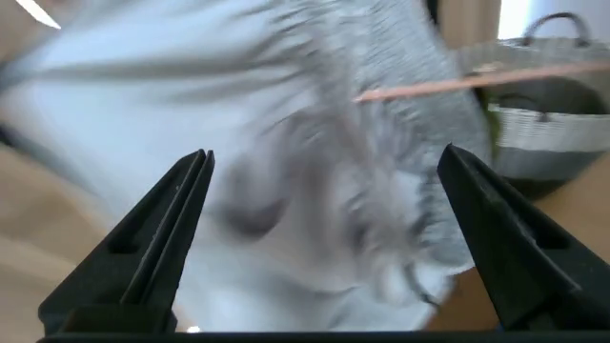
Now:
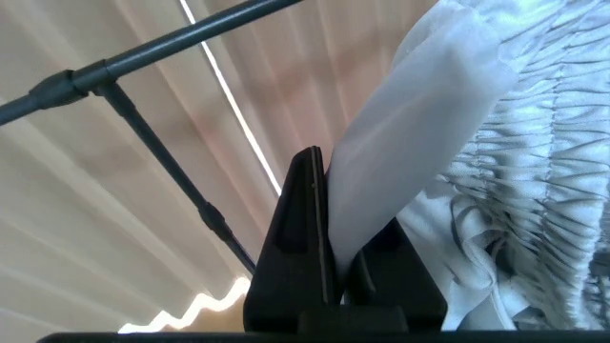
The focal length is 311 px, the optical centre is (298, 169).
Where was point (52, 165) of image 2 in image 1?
out of view
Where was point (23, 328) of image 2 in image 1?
out of view
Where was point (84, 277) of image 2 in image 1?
out of view
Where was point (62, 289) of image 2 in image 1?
out of view
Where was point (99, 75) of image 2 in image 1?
out of view
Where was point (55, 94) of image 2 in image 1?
out of view
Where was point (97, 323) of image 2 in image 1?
out of view
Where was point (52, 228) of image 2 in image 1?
out of view
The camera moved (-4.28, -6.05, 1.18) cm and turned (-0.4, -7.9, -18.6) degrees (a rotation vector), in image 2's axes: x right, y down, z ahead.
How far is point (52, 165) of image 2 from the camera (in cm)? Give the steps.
Match in image 1: out of view, so can't triangulate
Estimated depth ≈ 66.2 cm
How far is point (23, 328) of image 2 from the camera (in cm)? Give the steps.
Match in image 1: out of view, so can't triangulate
Estimated depth ≈ 103.0 cm
